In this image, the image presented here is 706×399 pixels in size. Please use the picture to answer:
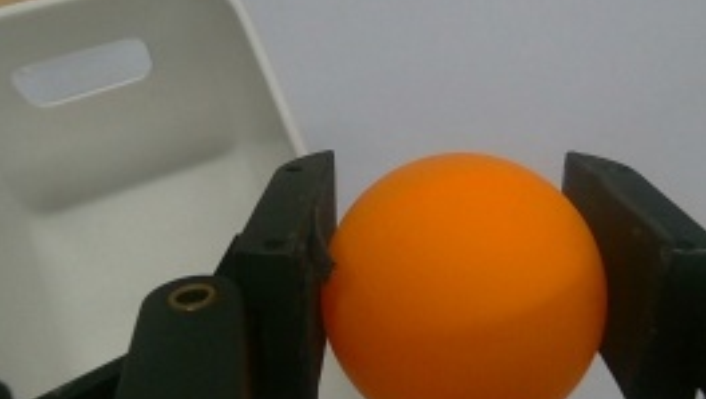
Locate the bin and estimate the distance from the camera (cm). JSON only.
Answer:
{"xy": [76, 180], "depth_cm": 22.6}

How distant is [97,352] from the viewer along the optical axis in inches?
8.65

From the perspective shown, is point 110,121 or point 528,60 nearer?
point 110,121

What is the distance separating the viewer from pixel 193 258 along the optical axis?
0.23m

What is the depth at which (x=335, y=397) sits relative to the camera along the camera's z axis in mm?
223

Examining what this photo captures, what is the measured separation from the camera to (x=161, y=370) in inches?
2.46

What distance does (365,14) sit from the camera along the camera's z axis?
29.4cm

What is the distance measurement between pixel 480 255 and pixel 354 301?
0.02m

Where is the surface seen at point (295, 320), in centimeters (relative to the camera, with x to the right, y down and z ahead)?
(-0.8, 1.6, 8.0)

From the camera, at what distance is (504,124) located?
277mm

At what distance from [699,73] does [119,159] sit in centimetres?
28.8

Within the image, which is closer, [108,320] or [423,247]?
[423,247]

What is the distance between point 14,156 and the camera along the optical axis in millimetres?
203

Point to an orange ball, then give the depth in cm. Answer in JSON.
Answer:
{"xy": [463, 295], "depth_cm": 7.9}

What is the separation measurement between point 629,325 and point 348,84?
21.5cm

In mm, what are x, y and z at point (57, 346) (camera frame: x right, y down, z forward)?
(-105, 53, 215)

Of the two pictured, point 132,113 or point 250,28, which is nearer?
point 250,28

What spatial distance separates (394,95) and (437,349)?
212 millimetres

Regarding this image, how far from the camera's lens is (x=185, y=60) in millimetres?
199
